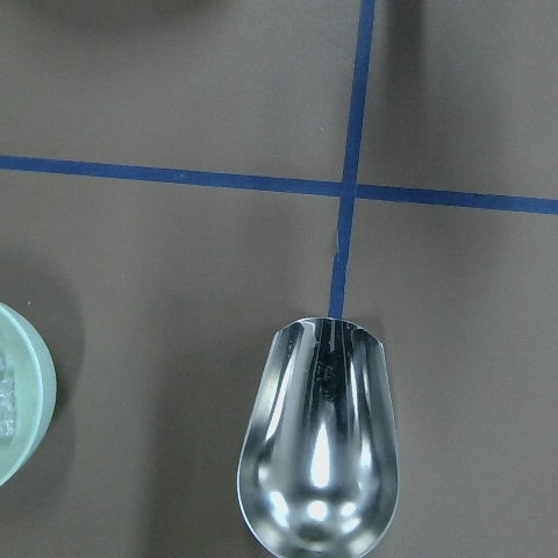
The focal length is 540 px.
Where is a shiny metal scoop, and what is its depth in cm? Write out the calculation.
Location: (317, 462)
Edge pixels: (245, 438), (395, 438)
Size in pixels = 395 - 245 = 150 px
Physical size ≈ 9.7 cm
Distance from the camera = focal length · physical size / size in pixels = 540 · 9.7 / 150 = 34.9 cm
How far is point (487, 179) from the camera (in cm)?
36.7
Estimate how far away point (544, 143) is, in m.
0.366
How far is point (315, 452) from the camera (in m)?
0.341
